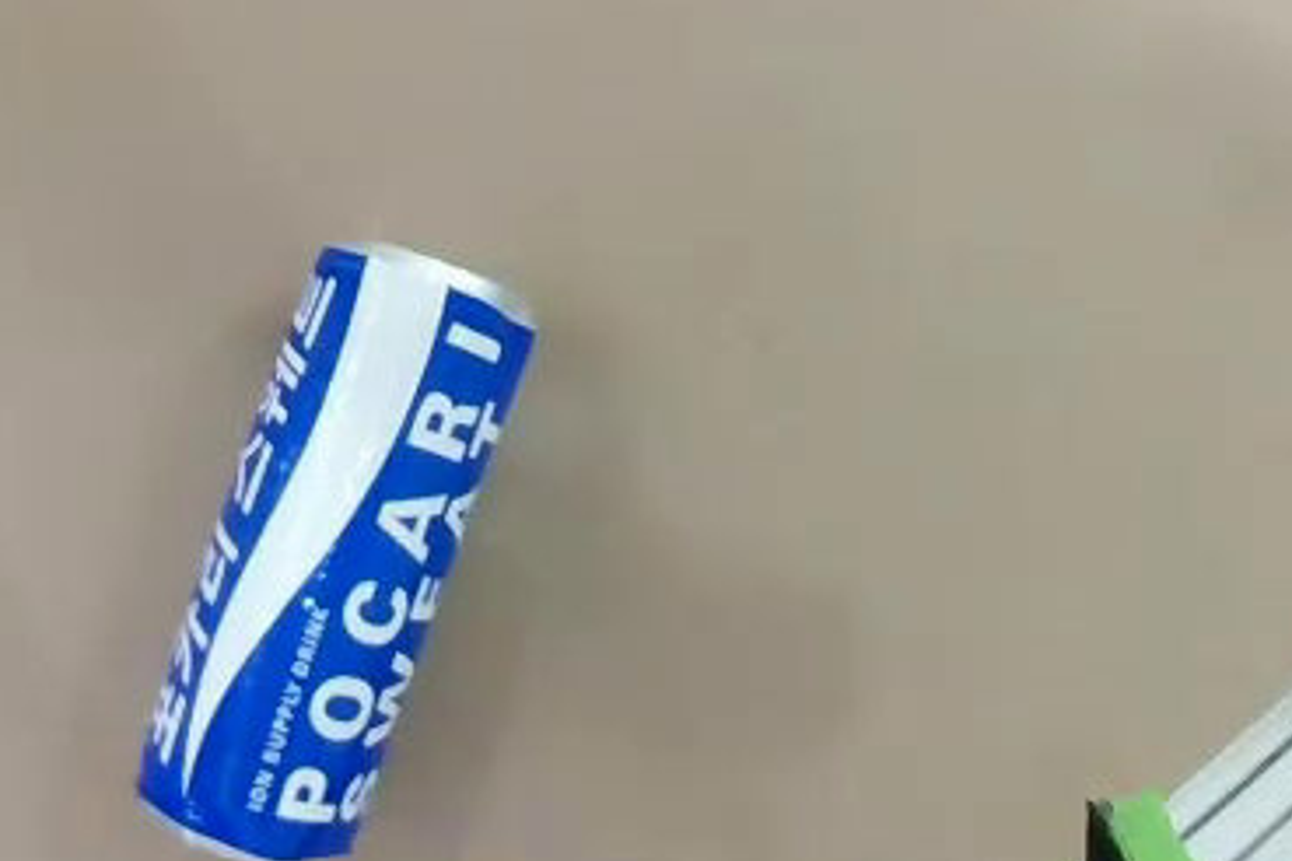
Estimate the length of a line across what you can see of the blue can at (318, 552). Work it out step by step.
Real size ≈ 5.0 cm
Edge pixels: (221, 518), (438, 595)
Size in pixels = √((438 − 221)² + (595 − 518)²) = 230 px
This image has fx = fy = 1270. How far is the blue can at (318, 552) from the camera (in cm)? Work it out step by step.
Depth = focal length × real size ÷ size in pixels = 1270 × 5.0 ÷ 230 = 27.6 cm
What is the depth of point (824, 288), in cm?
33.1
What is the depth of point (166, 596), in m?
0.294
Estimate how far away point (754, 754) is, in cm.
33.2
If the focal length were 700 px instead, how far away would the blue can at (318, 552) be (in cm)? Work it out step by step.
Depth = focal length × real size ÷ size in pixels = 700 × 5.0 ÷ 230 = 15.2 cm
